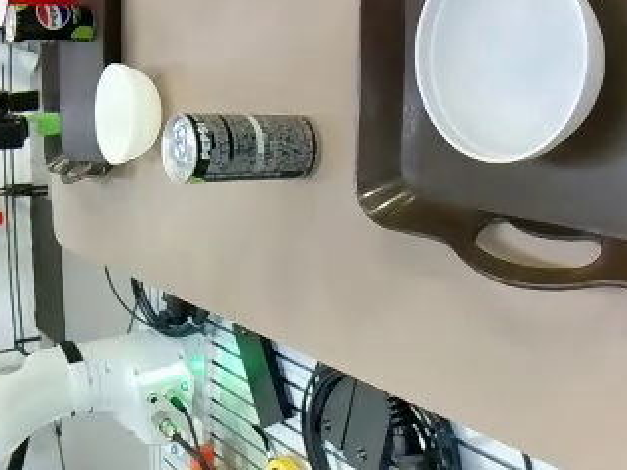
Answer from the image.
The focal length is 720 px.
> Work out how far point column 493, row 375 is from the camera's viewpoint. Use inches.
approx. 17.5 inches
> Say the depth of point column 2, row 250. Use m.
approx. 3.957 metres
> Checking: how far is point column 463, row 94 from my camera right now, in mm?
approx. 405 millimetres
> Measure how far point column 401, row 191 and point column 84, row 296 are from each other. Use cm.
approx. 329.2 centimetres
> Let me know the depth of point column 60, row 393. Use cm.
approx. 97.6 centimetres
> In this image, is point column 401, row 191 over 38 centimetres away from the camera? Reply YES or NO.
YES
